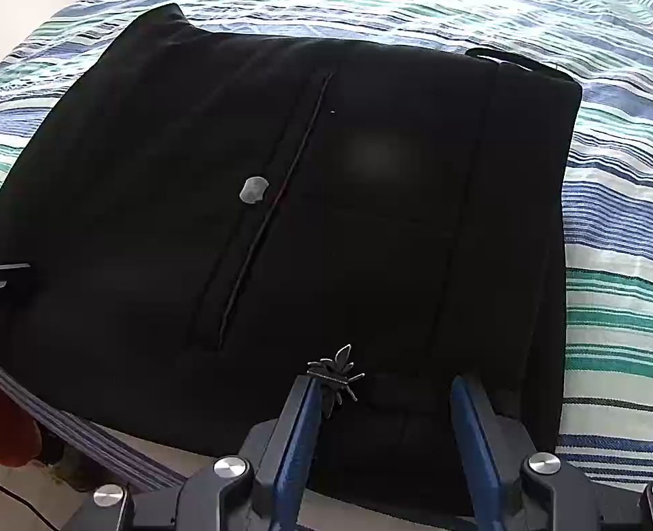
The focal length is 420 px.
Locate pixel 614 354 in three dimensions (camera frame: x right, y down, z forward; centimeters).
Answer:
(10.7, 3.3, 12.7)

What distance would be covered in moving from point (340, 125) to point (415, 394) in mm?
103

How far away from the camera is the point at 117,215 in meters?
0.172

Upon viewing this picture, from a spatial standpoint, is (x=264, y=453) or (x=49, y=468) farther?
(x=49, y=468)

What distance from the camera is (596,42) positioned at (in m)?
0.404

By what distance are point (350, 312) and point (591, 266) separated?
111 mm

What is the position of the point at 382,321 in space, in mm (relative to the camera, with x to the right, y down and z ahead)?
(17, 17, 127)

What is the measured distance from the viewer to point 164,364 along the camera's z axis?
138 mm

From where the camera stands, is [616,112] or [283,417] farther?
[616,112]

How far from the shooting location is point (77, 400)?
0.466 ft

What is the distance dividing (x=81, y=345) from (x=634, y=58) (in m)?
0.610

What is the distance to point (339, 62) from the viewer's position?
17.2cm

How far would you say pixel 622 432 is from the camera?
0.359 feet

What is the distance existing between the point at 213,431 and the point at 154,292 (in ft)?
0.185

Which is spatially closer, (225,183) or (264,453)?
(264,453)

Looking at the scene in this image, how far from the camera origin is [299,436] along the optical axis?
0.296 ft

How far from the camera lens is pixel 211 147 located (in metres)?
0.172

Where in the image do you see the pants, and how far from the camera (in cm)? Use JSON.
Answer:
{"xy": [309, 221], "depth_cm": 14.4}
